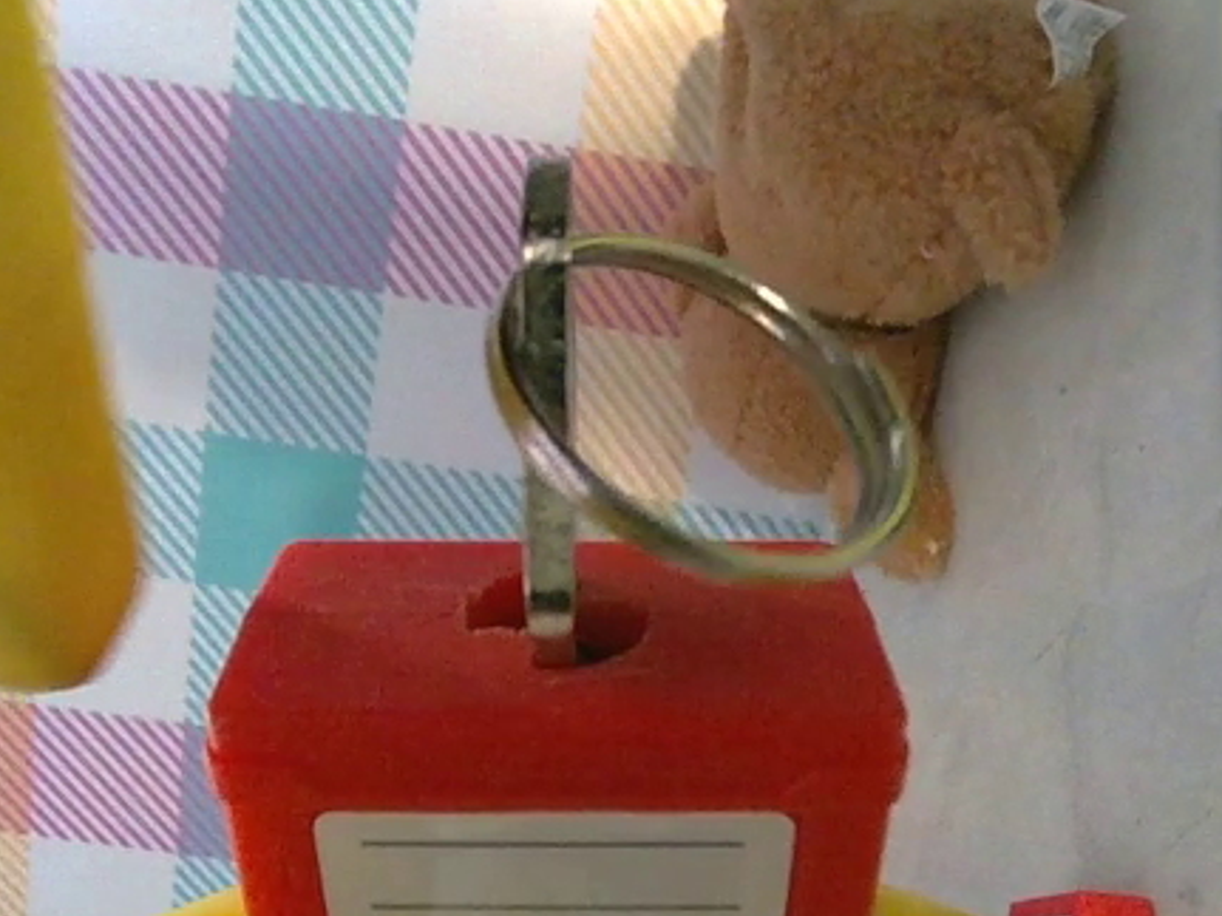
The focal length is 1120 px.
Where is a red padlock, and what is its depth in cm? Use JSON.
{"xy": [559, 903], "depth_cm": 6.3}
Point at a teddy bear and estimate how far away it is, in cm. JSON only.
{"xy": [905, 123], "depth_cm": 34.1}
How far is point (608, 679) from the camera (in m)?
0.062
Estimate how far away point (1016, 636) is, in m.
0.374
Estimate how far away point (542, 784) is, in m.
0.060
